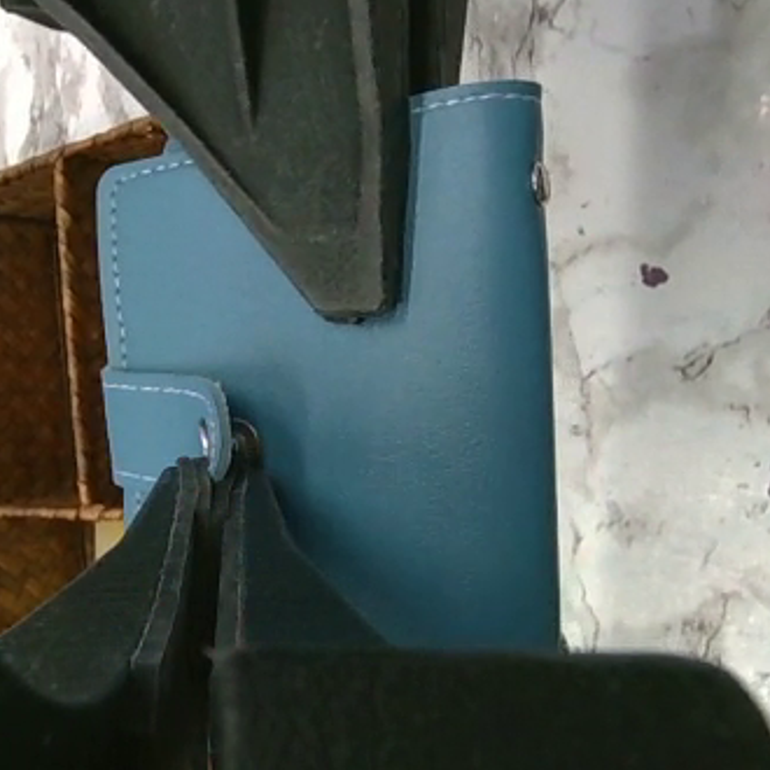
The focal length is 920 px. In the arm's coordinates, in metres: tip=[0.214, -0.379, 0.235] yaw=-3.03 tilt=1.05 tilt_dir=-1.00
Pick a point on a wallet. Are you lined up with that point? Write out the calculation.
Wallet: at (402, 423)
Spot straight below the gripper: (621, 437)
Offset right in the image ≈ 0.027 m, ignoring height (the point only appears left of the landing spot because of the viewpoint)
Offset up in the image ≈ 0.011 m
Image right, in the arm's axes = (cos(yaw), sin(yaw)) = (cos(-3.03), sin(-3.03)) = (-0.994, -0.111)
Image up, in the arm's axes = (-sin(yaw), cos(yaw)) = (0.111, -0.994)
Move = offset right × image right + offset up × image up = 0.027 × (-0.994, -0.111) + 0.011 × (0.111, -0.994) = (-0.026, -0.014) m
Goal = tip + move = (0.214, -0.379) + (-0.026, -0.014) = (0.188, -0.393) m
Length of the move = √((-0.026)² + (-0.014)²) = 0.030 m
Lined up (within 0.02 m)? 0.030 ≥ 0.02, so no
